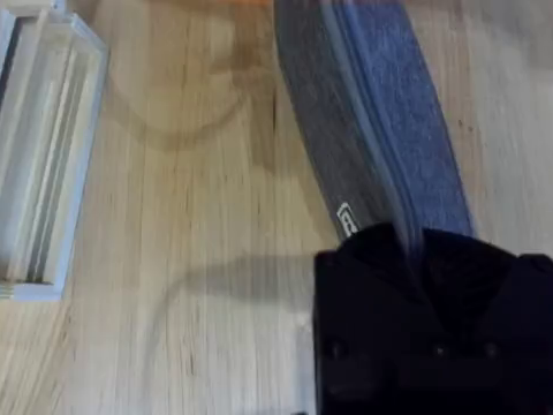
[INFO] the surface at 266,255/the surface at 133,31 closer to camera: the surface at 266,255
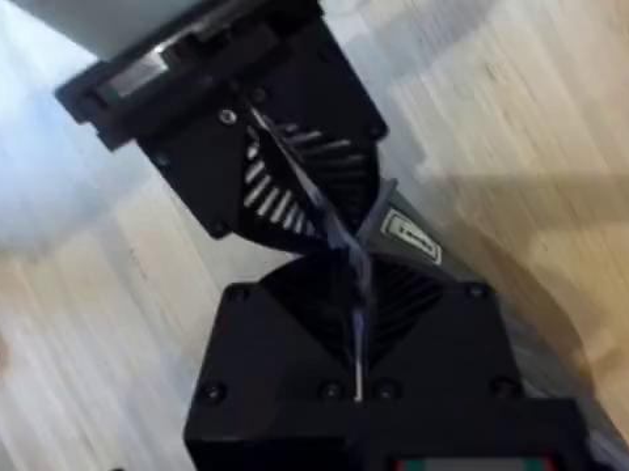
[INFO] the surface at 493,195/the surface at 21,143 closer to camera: the surface at 493,195
